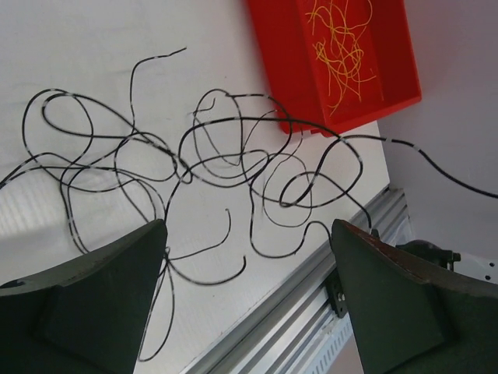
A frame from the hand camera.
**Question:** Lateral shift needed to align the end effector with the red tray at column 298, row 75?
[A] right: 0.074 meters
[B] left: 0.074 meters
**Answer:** A

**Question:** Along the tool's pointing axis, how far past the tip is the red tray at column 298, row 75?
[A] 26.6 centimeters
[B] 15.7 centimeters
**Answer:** A

